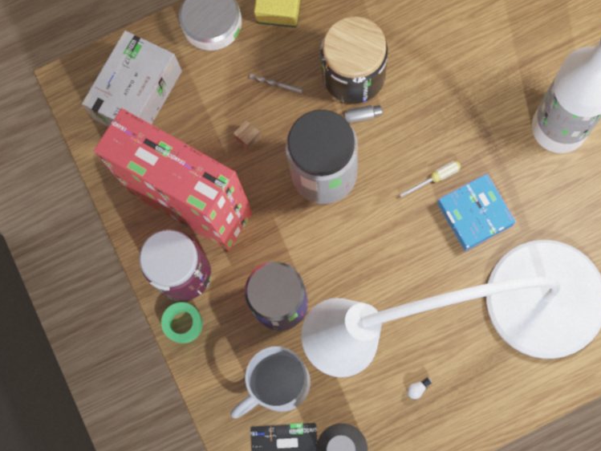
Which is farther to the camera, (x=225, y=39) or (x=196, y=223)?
(x=225, y=39)

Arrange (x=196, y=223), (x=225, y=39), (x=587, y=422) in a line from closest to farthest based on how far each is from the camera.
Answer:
1. (x=196, y=223)
2. (x=225, y=39)
3. (x=587, y=422)

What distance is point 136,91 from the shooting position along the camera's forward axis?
1320 mm

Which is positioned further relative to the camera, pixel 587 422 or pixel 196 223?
pixel 587 422

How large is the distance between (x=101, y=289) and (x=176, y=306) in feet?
2.25

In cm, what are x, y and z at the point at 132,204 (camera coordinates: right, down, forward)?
(-23.0, -2.9, 135.2)

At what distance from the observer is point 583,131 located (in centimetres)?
124.8

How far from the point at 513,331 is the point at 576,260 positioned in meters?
0.13

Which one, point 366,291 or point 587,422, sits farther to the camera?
point 587,422

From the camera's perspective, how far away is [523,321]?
1272mm

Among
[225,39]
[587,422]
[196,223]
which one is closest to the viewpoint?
[196,223]

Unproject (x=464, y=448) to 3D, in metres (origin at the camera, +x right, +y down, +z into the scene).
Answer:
(0.210, 0.286, 1.258)

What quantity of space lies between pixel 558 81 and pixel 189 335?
22.16 inches

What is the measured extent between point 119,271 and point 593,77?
1112mm

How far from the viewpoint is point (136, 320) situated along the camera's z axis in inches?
75.90

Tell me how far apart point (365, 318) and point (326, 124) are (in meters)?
0.28

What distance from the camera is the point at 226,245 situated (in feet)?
4.25

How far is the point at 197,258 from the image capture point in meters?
1.22

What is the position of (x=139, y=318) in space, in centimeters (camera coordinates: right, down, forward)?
(-31.6, 18.1, 192.9)

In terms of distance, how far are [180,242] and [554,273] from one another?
486 mm

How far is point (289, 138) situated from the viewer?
1209 mm

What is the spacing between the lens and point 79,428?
1.83 m

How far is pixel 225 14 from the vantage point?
1368mm
